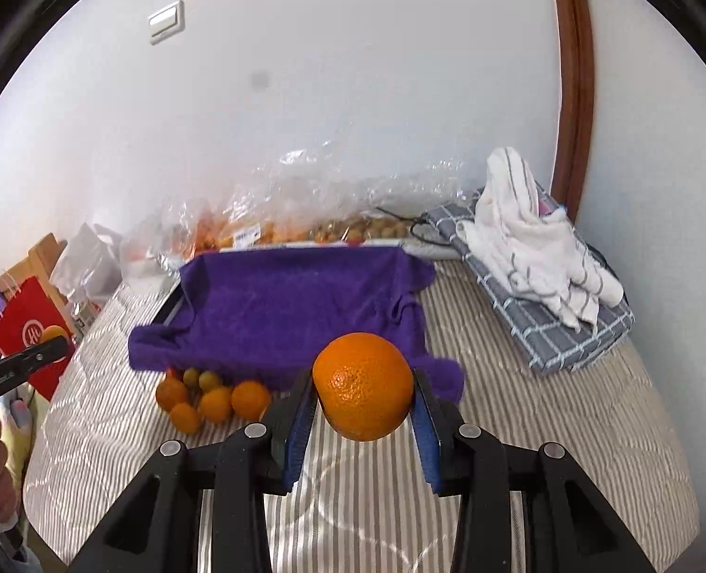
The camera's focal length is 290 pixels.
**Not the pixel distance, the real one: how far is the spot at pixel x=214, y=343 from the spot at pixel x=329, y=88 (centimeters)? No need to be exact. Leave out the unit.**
45

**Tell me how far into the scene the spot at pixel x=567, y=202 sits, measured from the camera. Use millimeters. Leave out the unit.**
477

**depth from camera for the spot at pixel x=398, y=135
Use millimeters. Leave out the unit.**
473

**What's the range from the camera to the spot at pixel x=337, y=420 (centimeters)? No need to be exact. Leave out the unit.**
10

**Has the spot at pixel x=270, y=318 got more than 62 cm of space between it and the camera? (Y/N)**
N

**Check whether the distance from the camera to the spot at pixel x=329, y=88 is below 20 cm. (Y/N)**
N

